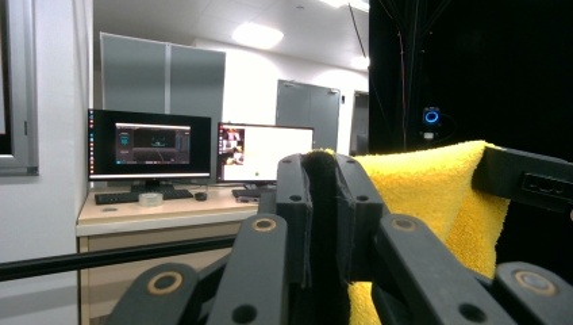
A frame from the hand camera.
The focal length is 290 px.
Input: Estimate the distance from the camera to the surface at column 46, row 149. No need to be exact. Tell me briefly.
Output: Maybe 101 cm.
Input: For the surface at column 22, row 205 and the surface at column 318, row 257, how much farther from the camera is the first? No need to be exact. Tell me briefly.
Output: I'd say 90 cm.
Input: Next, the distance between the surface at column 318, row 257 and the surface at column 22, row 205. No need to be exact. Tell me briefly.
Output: It comes to 129 cm.
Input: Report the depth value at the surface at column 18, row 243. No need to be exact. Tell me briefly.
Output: It's 100 cm away.
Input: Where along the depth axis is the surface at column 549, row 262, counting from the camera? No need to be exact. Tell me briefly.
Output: Estimated at 106 cm.
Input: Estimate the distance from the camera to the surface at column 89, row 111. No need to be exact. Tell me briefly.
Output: The depth is 141 cm.
